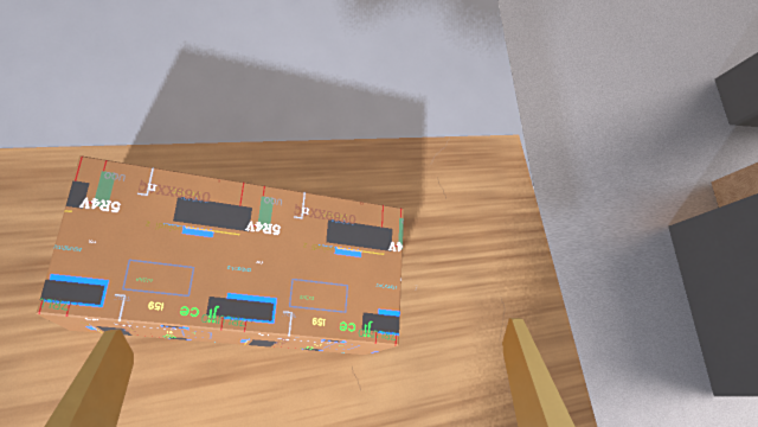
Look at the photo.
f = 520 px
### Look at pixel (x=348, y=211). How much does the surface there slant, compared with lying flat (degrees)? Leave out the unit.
0

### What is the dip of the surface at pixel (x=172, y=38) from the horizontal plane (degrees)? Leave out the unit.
0

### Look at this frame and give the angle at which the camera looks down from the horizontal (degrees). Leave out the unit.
64

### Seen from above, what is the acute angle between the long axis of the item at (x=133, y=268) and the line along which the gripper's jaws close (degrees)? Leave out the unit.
5

